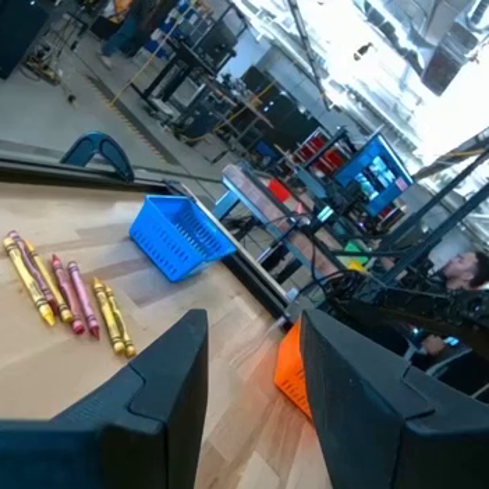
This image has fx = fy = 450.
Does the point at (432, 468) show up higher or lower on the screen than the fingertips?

lower

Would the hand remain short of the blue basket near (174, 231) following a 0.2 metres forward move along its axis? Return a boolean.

true

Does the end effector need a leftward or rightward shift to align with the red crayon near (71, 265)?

left

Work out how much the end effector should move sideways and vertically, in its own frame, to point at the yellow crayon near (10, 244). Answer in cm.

left by 18.7 / down by 6.6

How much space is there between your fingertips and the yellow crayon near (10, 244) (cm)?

32.9

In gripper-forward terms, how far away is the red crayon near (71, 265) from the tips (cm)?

29.5

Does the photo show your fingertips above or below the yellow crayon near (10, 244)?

below

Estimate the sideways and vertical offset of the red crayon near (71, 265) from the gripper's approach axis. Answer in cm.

left by 14.9 / down by 9.8

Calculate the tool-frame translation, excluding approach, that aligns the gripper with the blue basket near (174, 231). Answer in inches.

left by 2.6 / down by 4.1

